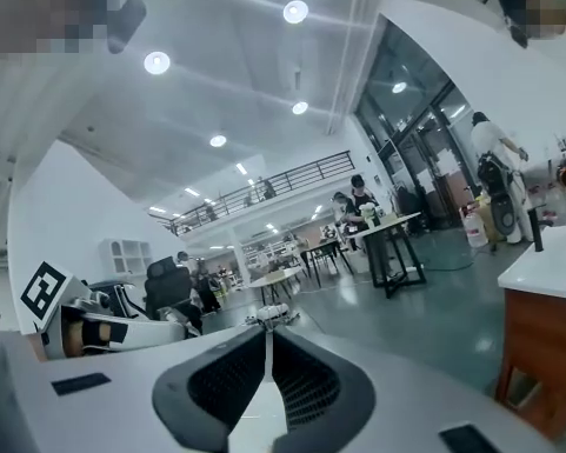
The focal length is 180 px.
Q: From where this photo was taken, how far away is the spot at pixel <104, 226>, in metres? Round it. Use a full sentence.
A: Relative to the camera, the spot at pixel <104, 226> sits at a depth of 2.34 m.
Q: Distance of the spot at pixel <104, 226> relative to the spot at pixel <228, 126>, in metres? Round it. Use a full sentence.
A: The segment joining the spot at pixel <228, 126> and the spot at pixel <104, 226> has a length of 5.00 m.
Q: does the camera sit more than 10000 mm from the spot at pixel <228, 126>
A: No.
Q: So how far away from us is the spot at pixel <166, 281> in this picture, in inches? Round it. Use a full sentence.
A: In this image, the depth of the spot at pixel <166, 281> is roughly 59 in.
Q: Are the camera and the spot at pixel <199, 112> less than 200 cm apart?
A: No.
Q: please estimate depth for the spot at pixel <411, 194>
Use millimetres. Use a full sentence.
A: Relative to the camera, the spot at pixel <411, 194> sits at a depth of 4499 mm.
